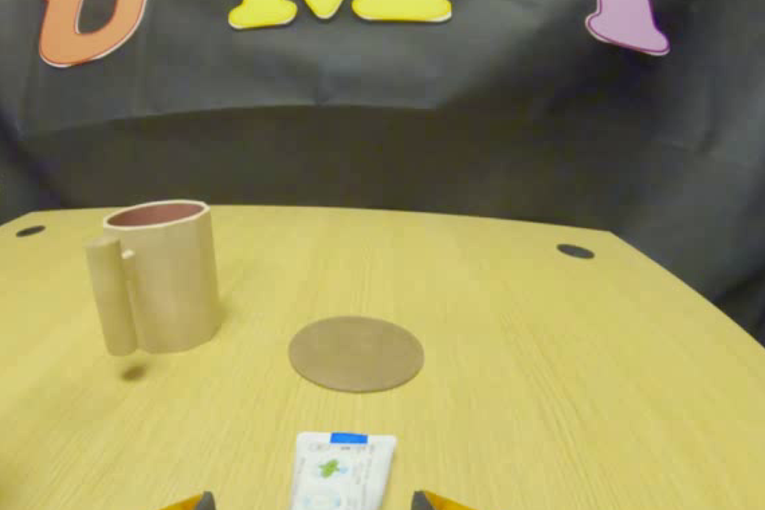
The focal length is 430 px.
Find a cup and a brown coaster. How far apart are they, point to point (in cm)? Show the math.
Cup: at (153, 252), depth ≈ 24.9 cm
Brown coaster: at (356, 353), depth ≈ 30.0 cm
Gap across the image ≈ 14.8 cm
Depth gap = 30.0 − 24.9 = 5.1 cm
Distance = √(gap across the image² + depth gap²) = √(14.8² + 5.1²) = 15.7 cm
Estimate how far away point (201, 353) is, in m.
0.295
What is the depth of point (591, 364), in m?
0.280
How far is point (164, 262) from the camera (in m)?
0.255
